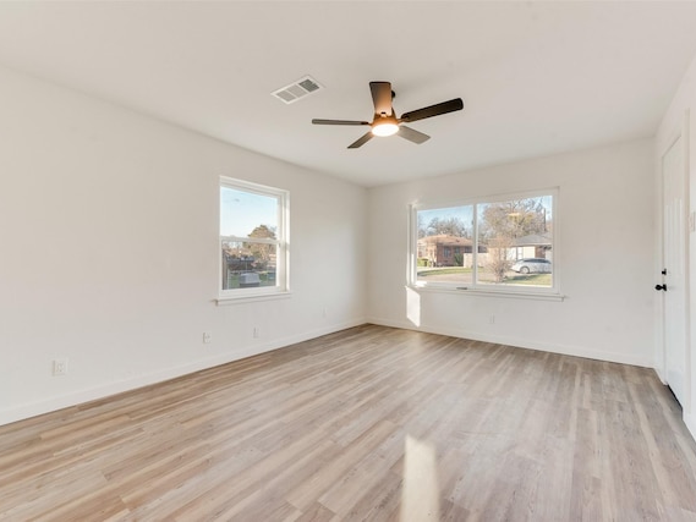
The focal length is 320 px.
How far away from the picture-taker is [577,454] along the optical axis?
206 cm

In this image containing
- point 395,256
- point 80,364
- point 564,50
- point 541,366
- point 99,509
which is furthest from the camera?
point 395,256

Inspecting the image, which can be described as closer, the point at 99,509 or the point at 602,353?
the point at 99,509

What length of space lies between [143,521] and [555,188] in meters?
5.11

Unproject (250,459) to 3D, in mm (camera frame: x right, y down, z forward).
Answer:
(-605, 1217, 1958)

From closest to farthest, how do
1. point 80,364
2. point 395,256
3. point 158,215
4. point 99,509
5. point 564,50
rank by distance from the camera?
1. point 99,509
2. point 564,50
3. point 80,364
4. point 158,215
5. point 395,256

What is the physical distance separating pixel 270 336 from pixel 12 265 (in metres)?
2.64

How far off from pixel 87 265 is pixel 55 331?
0.57 m

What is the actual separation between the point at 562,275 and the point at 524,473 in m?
3.14

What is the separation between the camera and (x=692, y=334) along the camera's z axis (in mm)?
2291

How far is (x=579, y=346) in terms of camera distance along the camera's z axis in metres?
4.11

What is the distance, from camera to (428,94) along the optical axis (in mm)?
2677

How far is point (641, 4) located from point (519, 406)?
9.10 feet

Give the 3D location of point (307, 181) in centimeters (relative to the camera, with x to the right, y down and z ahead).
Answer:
(-62, -121, 486)

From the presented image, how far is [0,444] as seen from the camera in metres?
2.04

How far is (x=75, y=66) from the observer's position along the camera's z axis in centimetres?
229

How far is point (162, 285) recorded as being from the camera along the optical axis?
3175 mm

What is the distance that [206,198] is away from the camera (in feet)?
11.6

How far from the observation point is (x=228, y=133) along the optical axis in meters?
3.47

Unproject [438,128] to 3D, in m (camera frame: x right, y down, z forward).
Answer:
(0.94, -1.38, 3.38)

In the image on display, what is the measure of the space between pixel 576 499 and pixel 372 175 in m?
4.46

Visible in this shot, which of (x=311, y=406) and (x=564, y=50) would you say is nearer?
(x=564, y=50)

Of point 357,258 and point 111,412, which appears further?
point 357,258
